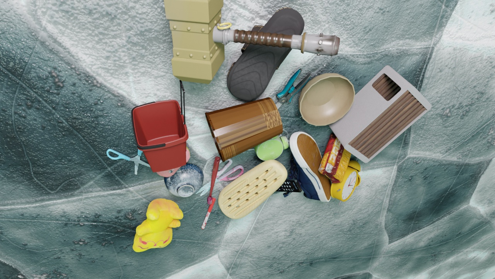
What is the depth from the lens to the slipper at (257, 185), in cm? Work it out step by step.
Edges: (221, 211), (283, 165)
Actual span across the line of sight ≈ 23.1 cm
Span in pixels = √((283 − 221)² + (211 − 165)²) = 77 px
Focal length ≈ 350 px
Distance from the camera = focal length × actual span ÷ span in pixels = 350 × 23.1 ÷ 77 = 105.0 cm
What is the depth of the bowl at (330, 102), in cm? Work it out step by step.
Edges: (298, 99), (353, 99)
Actual span across the line of sight ≈ 14.6 cm
Span in pixels = 353 − 298 = 55 px
Distance from the camera = focal length × actual span ÷ span in pixels = 350 × 14.6 ÷ 55 = 92.9 cm
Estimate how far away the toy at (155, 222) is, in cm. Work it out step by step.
Edges: (169, 199), (140, 252)
Actual span across the line of sight ≈ 18.1 cm
Span in pixels = √((169 − 140)² + (252 − 199)²) = 60 px
Distance from the camera = focal length × actual span ÷ span in pixels = 350 × 18.1 ÷ 60 = 105.6 cm
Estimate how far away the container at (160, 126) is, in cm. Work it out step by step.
Edges: (180, 81), (186, 162)
Actual span across the line of sight ≈ 18.8 cm
Span in pixels = √((186 − 180)² + (162 − 81)²) = 81 px
Distance from the camera = focal length × actual span ÷ span in pixels = 350 × 18.8 ÷ 81 = 81.2 cm
